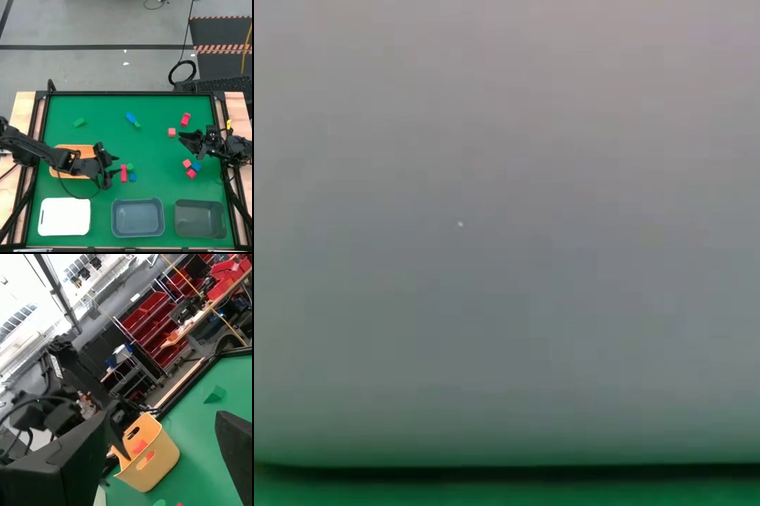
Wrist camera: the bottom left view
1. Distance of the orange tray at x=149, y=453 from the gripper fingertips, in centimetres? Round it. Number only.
40
